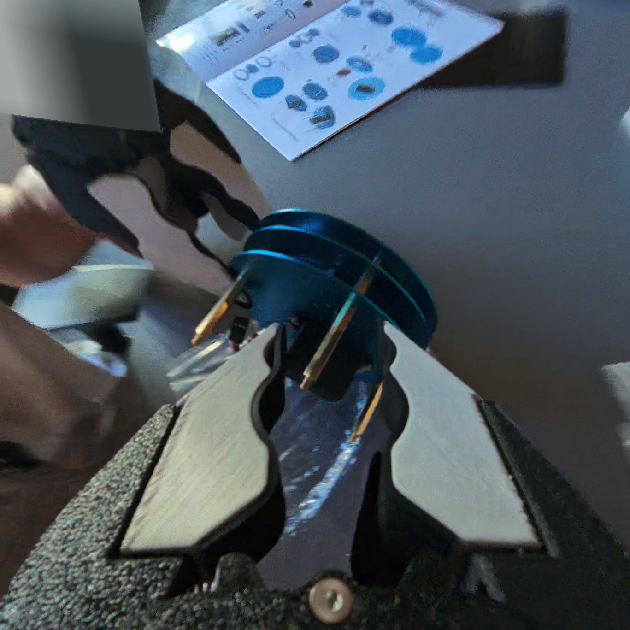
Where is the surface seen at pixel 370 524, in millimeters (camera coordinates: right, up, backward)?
(33, -126, -204)

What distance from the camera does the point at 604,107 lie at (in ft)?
1.154

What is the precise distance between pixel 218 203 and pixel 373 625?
246mm

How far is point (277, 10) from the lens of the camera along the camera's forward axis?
558 mm

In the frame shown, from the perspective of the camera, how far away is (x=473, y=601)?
0.045 meters

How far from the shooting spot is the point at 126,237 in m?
0.209

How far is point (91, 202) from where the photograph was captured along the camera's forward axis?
0.212 m

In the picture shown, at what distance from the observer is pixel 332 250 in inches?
6.93

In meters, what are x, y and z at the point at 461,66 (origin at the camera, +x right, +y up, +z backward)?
(0.158, 0.259, -0.428)

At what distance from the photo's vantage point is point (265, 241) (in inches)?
7.91

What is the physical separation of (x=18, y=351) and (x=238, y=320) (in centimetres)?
24.5

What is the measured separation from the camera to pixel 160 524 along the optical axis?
0.063 metres

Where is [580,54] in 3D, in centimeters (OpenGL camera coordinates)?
(27.0, 25.7, -39.8)

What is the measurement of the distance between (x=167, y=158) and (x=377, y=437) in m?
0.210

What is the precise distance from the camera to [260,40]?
53.8cm
